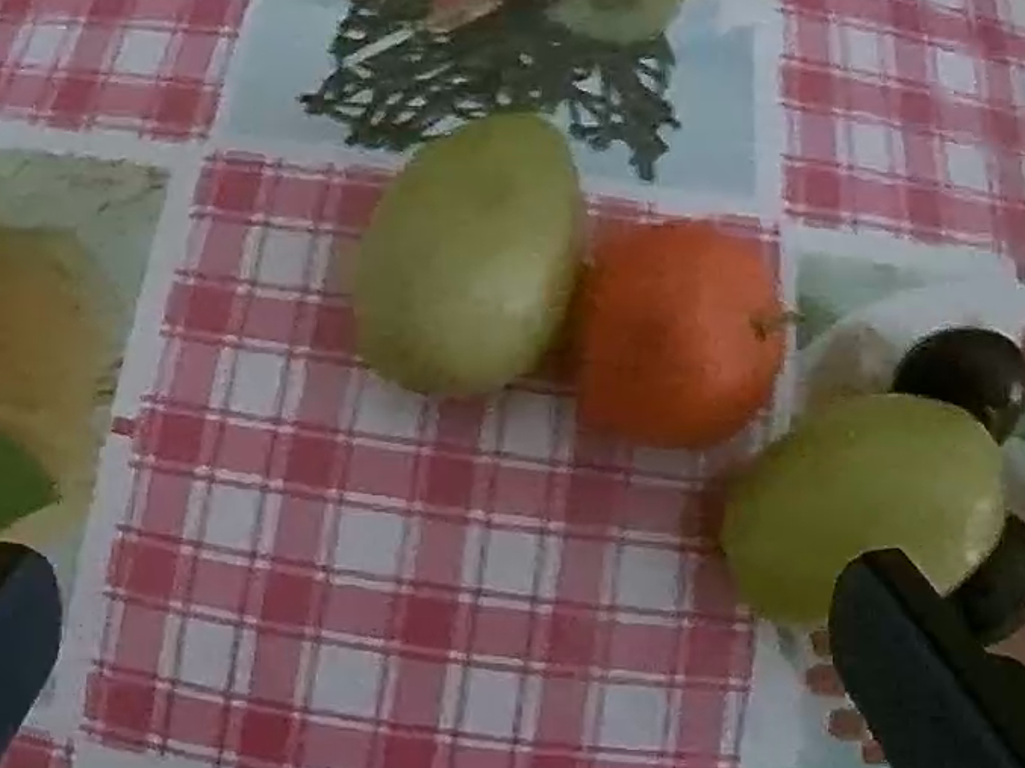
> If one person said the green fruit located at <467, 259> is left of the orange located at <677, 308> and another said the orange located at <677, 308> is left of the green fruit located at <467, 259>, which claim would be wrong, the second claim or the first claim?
the second claim
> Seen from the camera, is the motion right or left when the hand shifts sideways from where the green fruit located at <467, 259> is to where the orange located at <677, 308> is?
right
